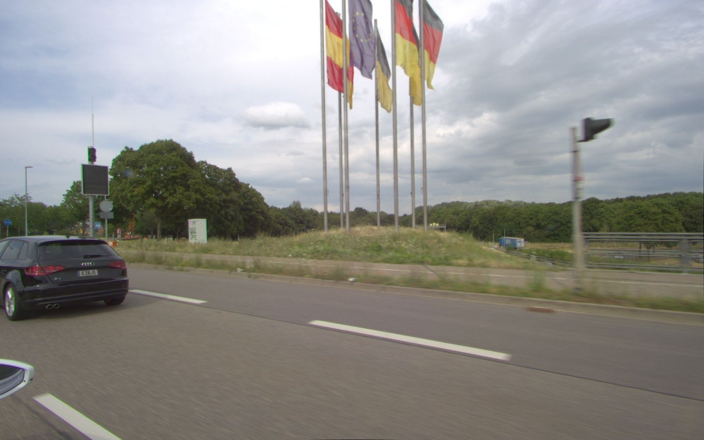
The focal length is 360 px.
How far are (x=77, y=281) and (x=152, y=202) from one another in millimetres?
37464

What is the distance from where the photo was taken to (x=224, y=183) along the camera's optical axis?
177 feet

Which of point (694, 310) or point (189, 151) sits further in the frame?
point (189, 151)

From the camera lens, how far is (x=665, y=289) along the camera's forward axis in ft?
25.8

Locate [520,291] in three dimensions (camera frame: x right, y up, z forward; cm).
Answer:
(370, -138, 795)

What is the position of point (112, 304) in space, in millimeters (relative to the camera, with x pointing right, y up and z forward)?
(-4879, -1529, 7308)

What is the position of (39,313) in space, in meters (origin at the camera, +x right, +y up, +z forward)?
(-5.02, -1.34, 5.77)

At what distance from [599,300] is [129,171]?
45.7 meters

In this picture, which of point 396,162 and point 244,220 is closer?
point 396,162

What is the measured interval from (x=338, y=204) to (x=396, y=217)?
8.41 m

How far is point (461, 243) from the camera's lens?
2362 cm

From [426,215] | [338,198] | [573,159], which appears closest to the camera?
[573,159]

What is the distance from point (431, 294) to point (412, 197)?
76.7ft

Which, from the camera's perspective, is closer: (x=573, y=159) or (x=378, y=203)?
(x=573, y=159)

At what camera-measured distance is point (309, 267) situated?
11.4 m

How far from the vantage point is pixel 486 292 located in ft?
26.2

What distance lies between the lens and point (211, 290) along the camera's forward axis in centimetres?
919

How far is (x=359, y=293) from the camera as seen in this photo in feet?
29.1

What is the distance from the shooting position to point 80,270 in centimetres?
591

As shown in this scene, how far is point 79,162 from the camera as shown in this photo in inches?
807

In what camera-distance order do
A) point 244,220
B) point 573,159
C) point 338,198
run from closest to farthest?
point 573,159
point 338,198
point 244,220

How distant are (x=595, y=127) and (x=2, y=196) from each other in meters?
94.5

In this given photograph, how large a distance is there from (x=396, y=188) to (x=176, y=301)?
761 inches
